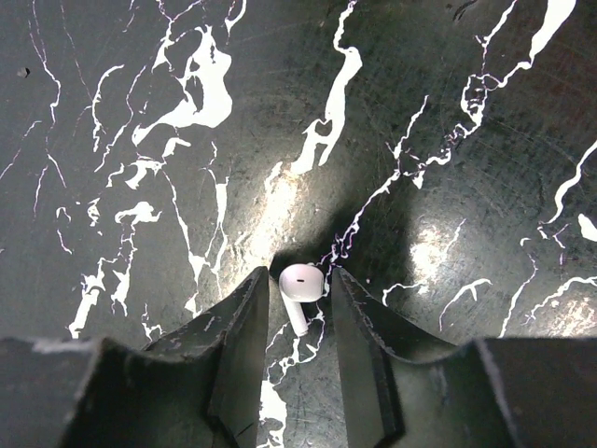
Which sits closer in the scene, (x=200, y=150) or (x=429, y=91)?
(x=429, y=91)

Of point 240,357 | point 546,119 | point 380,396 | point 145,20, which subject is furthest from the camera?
point 145,20

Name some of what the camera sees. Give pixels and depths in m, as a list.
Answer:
- single white earbud (301, 283): 0.147 m
- black marble table (140, 112): 0.159 m

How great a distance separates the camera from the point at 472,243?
14.0 centimetres

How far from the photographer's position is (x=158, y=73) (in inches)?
6.09

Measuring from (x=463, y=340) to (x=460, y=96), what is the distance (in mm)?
95

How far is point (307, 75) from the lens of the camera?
0.469 feet

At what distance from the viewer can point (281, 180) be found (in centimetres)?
15.1

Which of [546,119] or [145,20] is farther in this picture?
[145,20]

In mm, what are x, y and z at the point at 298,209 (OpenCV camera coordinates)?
(-1, -8, 152)

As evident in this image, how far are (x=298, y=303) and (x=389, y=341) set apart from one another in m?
0.08

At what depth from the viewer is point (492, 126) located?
133mm

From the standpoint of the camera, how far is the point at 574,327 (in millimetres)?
137

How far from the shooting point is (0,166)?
17.8cm

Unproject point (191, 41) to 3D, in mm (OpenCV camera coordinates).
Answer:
(-46, -77, 150)

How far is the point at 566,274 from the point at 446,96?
0.264 feet

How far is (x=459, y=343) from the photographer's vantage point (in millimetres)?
147

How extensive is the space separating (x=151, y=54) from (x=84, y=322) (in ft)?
0.43
